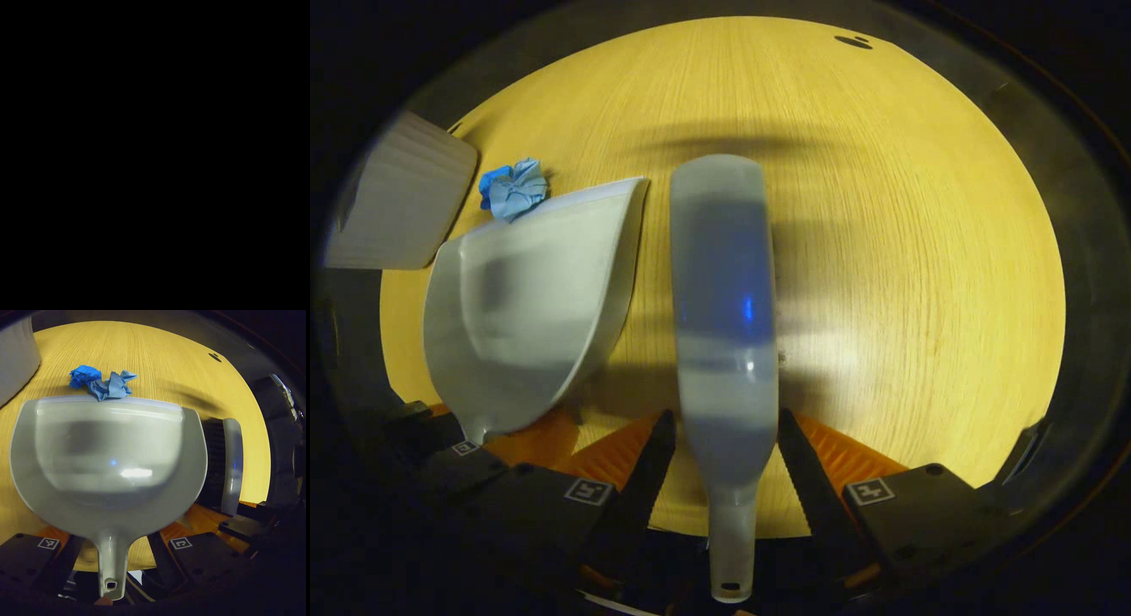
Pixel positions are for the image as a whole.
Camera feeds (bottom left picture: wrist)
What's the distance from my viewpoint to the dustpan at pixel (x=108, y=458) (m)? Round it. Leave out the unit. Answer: 0.14
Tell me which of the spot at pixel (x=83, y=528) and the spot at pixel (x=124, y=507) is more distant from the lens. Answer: spot at pixel (x=124, y=507)
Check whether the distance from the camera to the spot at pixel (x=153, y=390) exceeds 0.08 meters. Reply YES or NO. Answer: YES
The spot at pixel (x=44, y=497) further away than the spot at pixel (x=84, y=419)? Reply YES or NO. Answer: NO
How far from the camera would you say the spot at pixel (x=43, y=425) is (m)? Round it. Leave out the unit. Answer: 0.11
